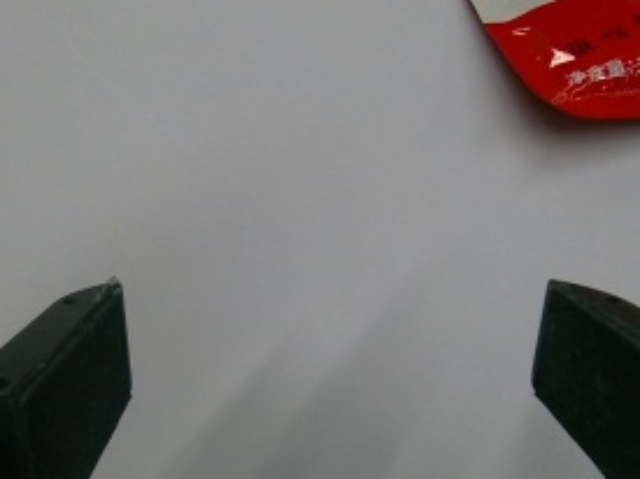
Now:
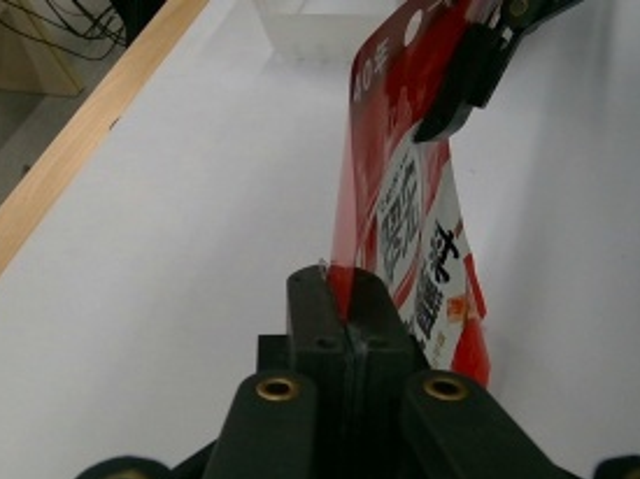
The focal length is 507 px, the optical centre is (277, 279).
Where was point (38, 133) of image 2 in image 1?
out of view
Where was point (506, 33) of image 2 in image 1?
moved
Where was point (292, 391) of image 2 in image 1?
on the gripper
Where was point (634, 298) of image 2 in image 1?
out of view
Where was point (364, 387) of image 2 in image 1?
moved
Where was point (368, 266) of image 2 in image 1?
moved
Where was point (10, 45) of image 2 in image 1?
out of view
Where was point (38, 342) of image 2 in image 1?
out of view
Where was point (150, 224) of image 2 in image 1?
out of view
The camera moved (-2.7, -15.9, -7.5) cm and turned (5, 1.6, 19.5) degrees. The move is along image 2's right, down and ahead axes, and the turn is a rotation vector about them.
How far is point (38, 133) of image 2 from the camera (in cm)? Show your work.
Match in image 1: out of view, so can't triangulate
Estimated depth: about 159.8 cm
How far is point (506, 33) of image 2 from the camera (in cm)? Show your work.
Match in image 1: it moved, so can't triangulate
Estimated depth: about 15.2 cm
